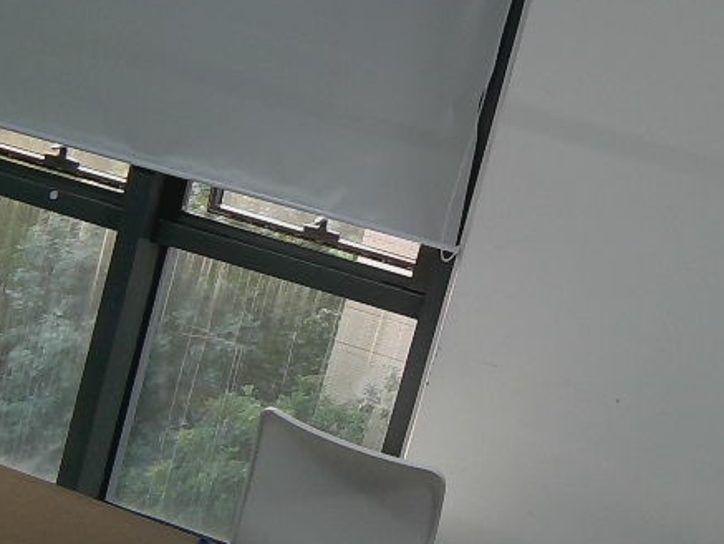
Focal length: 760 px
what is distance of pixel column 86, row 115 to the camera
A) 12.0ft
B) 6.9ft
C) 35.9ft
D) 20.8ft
B
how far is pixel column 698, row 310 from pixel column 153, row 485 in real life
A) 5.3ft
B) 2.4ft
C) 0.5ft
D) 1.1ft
A
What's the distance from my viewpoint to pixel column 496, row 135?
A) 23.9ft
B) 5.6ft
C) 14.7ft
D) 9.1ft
B
